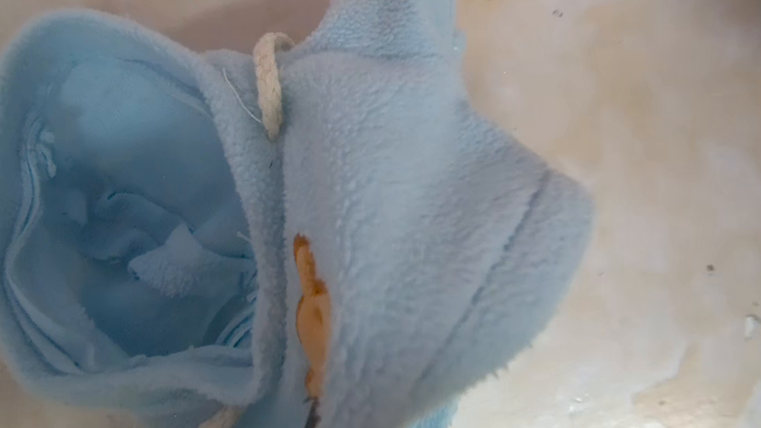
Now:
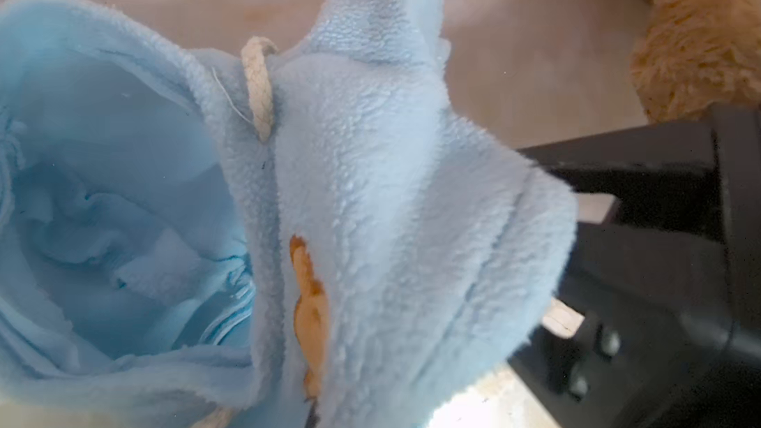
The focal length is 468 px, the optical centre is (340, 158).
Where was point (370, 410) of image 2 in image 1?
moved
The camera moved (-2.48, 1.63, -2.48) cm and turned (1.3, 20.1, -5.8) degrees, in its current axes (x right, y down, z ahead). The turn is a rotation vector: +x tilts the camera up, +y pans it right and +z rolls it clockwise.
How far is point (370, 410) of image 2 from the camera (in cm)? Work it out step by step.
Same point in image 1: it moved, so can't triangulate
Depth ≈ 7.1 cm
